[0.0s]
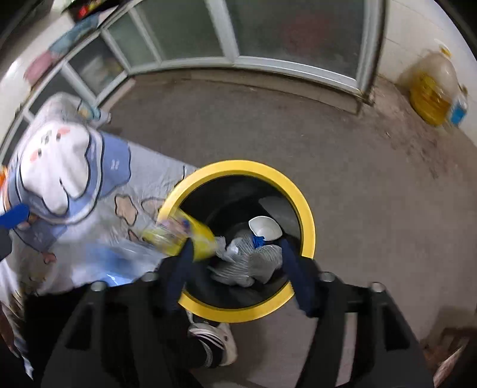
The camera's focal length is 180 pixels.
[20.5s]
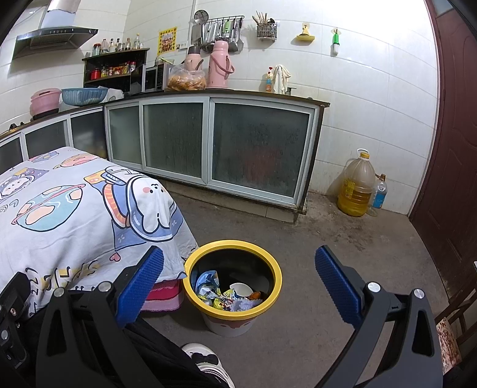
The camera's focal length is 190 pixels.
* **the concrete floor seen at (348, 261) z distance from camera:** 86.2 cm
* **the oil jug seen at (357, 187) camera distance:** 119.4 cm
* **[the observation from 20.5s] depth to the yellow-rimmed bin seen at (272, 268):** 50.4 cm
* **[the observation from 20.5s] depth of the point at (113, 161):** 151.6 cm
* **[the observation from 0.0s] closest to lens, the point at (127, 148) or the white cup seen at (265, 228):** the point at (127, 148)
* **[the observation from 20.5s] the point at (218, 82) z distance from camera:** 119.0 cm
